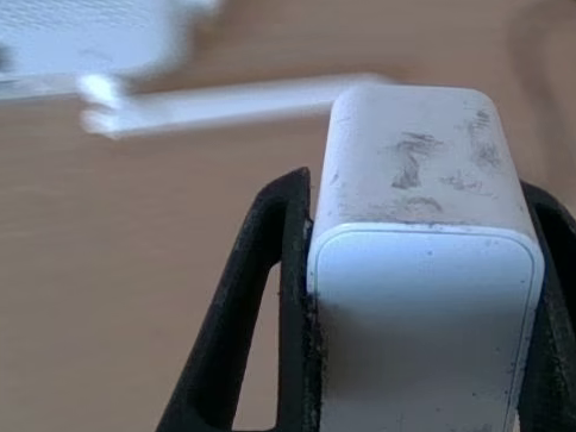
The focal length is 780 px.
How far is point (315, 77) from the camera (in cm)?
44.5
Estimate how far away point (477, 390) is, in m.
0.109
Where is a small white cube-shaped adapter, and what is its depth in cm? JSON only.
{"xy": [426, 263], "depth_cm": 9.8}
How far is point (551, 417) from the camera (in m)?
0.093
